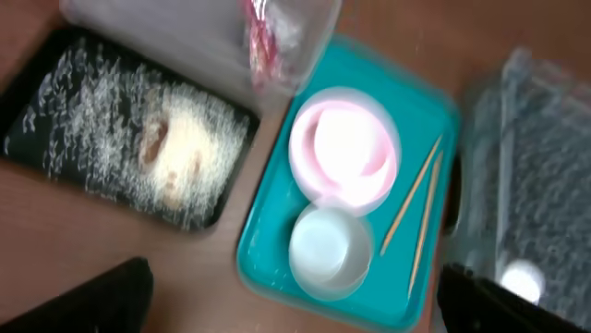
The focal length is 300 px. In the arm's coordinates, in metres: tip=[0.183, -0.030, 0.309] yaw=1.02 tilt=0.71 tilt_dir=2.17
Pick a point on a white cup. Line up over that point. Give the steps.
White cup: pixel (331, 243)
Spot straight below the gripper: (213, 235)
Offset right in the image ≈ 0.168 m
Offset up in the image ≈ -0.014 m
Image right, in the arm's axes = (cos(yaw), sin(yaw)) = (cos(1.02), sin(1.02)) = (0.523, 0.852)
Image up, in the arm's axes = (-sin(yaw), cos(yaw)) = (-0.852, 0.523)
Move = offset right × image right + offset up × image up = 0.168 × (0.523, 0.852) + (-0.014) × (-0.852, 0.523) = (0.100, 0.136) m
Goal = tip + move = (0.183, -0.030) + (0.100, 0.136) = (0.283, 0.106) m
Length of the move = √(0.100² + 0.136²) = 0.169 m
Already lined up (within 0.02 m)? 0.169 ≥ 0.02, so no
